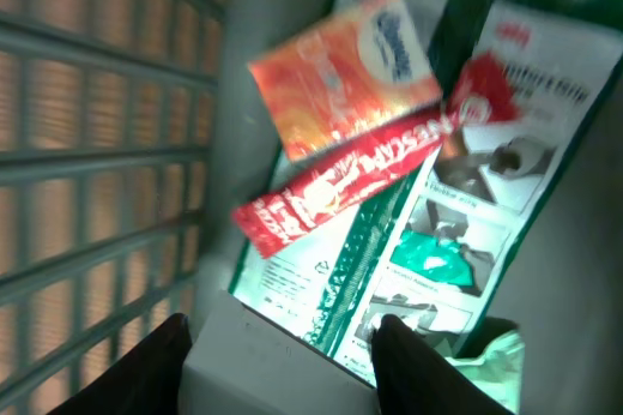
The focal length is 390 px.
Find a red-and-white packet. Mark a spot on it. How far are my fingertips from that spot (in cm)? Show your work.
Where the fingertips would meet: at (275, 337), depth ≈ 9.5 cm
Red-and-white packet: at (354, 173), depth ≈ 19.4 cm
Ahead = object depth − fingertip depth = 19.4 − 9.5 = 9.9 cm
Right of the fingertips ≈ 3.8 cm
Down from the fingertips ≈ -4.7 cm
Straight-line distance = √(ahead² + right² + down²) = √(9.9² + 3.8² + (-4.7)²) = 11.6 cm
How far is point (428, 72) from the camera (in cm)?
16.6
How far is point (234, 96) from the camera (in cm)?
21.6
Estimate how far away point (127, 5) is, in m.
0.136
